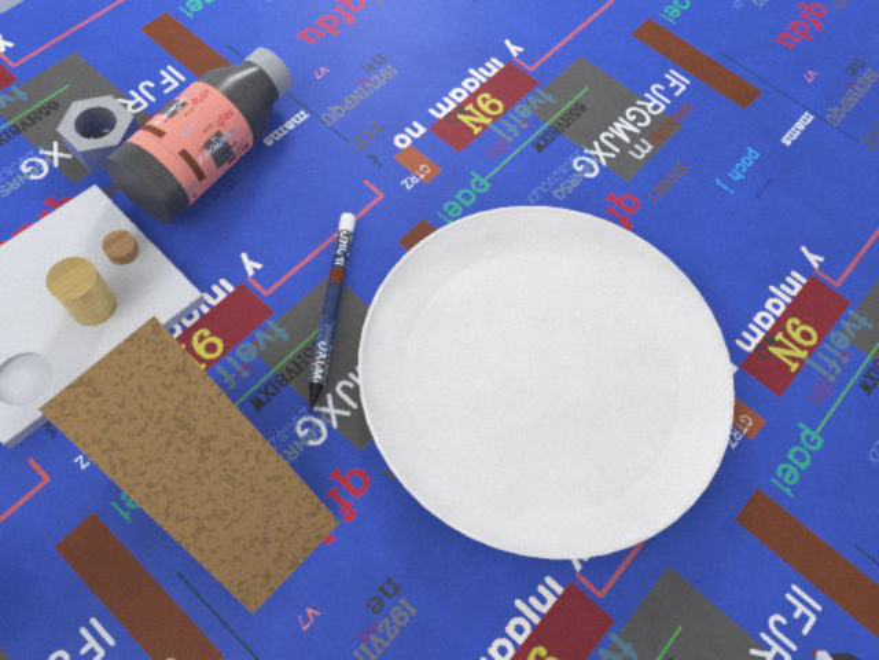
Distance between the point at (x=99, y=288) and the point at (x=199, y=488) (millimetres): 124
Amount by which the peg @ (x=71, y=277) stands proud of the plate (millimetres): 32
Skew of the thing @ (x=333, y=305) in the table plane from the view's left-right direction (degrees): 84
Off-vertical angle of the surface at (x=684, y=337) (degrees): 70
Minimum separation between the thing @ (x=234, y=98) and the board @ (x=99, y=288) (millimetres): 8
